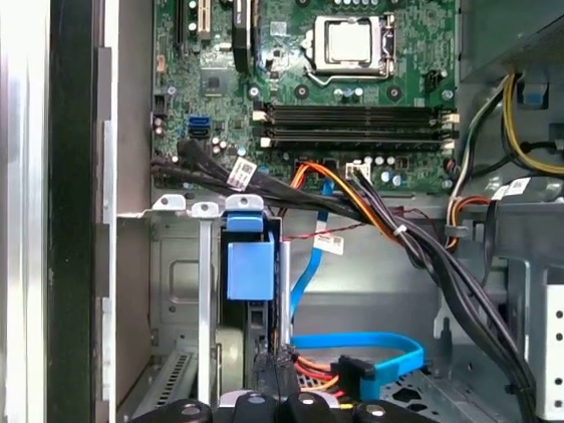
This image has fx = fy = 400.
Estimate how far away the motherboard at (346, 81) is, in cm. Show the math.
Actual span ≈ 24.4 cm
Edges: (155, 81), (456, 81)
Apparent span = 456 − 155 = 301 px
Depth = focal length × actual span ÷ apparent span = 400 × 24.4 ÷ 301 = 32.4 cm
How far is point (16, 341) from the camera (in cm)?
33.9
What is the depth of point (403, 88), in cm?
32.0
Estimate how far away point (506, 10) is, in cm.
27.1
